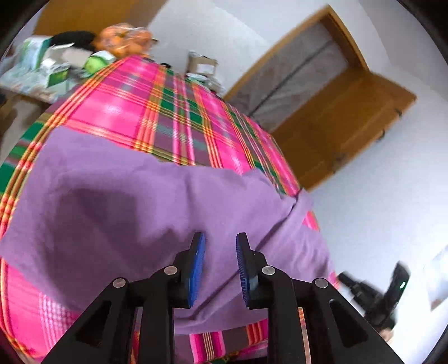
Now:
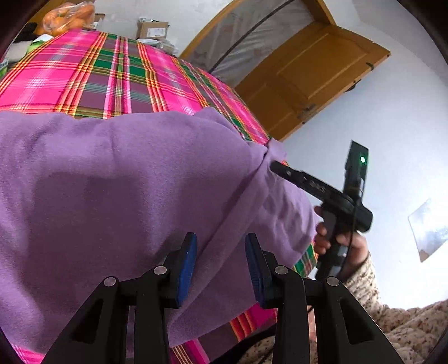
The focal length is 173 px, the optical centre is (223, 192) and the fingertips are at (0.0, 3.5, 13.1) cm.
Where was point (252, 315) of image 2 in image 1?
[263, 327]
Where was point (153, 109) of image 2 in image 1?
[210, 158]
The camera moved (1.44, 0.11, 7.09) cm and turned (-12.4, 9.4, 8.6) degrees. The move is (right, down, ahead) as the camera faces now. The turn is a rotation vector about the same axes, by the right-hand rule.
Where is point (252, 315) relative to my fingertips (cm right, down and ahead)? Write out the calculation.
Match in image 1: (263, 327)
Lens distortion: too large to triangulate
Estimated depth ≈ 14.6 cm
Right of the camera ≈ 3.0 cm
Down from the camera ≈ 12.9 cm
Offset = (right, down, depth) - fingertips = (3.0, 12.9, 14.6) - (0.0, 3.5, 13.1) = (3.0, 9.4, 1.5) cm
Between the fingers? no
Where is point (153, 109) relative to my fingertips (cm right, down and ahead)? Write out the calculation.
Match in image 1: (210, 158)
Lens distortion: too large to triangulate
Estimated depth ≈ 21.9 cm
Right of the camera ≈ -10.3 cm
Down from the camera ≈ -12.3 cm
Offset = (right, down, depth) - fingertips = (-10.3, -12.3, 21.9) - (0.0, 3.5, 13.1) = (-10.3, -15.8, 8.8) cm
Between the fingers? no
